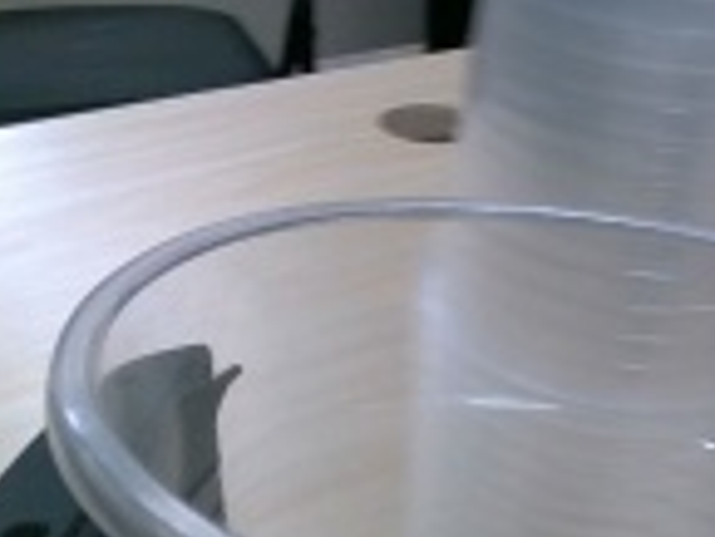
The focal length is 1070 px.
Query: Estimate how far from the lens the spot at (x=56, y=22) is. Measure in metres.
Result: 1.330
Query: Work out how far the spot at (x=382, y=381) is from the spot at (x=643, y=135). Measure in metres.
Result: 0.052
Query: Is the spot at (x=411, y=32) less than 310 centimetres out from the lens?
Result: yes
